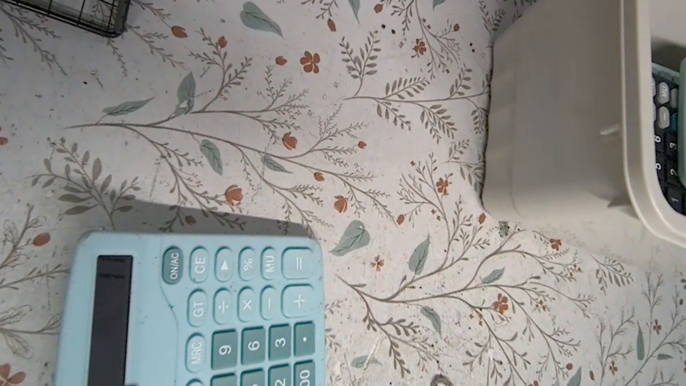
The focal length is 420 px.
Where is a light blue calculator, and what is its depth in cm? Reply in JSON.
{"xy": [192, 319], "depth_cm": 22.6}
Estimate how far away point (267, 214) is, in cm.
28.0
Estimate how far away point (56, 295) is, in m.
0.22
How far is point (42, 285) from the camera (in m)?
0.22
